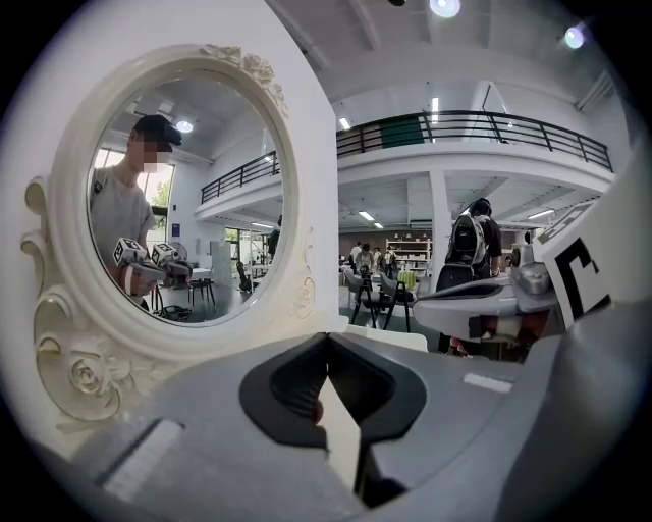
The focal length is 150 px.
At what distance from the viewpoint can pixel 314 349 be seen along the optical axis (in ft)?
0.285

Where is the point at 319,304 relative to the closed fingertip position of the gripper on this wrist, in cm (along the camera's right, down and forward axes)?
(-2.7, 12.5, 48.2)

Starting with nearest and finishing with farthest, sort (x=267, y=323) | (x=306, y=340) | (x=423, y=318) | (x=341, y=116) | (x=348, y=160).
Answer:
1. (x=306, y=340)
2. (x=423, y=318)
3. (x=267, y=323)
4. (x=348, y=160)
5. (x=341, y=116)

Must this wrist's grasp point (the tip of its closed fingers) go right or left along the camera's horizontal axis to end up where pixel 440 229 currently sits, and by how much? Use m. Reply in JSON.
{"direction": "right", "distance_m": 1.716}

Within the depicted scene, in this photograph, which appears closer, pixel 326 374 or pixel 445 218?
pixel 326 374

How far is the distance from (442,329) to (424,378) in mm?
91

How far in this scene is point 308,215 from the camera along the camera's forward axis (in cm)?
49.6

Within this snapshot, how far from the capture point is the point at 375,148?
8.086 feet

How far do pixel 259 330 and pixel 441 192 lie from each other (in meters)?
2.747

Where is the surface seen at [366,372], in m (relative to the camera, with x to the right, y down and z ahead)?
(0.021, 0.058, 0.067)

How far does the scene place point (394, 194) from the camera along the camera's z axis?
3.350 metres

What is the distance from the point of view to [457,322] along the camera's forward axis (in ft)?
0.322

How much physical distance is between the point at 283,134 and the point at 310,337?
51.5cm

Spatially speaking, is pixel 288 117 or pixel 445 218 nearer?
pixel 288 117

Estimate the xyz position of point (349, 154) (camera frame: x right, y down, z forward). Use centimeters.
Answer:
(51.3, -207.7, 269.5)

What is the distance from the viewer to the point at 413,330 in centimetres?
198.1

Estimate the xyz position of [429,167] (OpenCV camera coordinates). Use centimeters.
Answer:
(165.4, -143.7, 193.6)

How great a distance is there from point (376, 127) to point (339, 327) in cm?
355.6

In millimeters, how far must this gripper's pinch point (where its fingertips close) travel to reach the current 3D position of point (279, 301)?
297

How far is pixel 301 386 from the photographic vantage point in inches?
2.86

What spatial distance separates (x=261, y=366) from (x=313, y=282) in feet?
1.569

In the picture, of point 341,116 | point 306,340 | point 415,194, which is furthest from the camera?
point 341,116

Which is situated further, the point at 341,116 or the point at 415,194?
the point at 341,116

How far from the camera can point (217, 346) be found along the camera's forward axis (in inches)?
8.73

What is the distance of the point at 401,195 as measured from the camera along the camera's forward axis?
11.063ft

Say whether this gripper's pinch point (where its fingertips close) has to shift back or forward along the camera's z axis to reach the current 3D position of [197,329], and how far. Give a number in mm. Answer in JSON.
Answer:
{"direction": "forward", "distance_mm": 101}

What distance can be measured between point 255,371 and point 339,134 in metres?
3.852
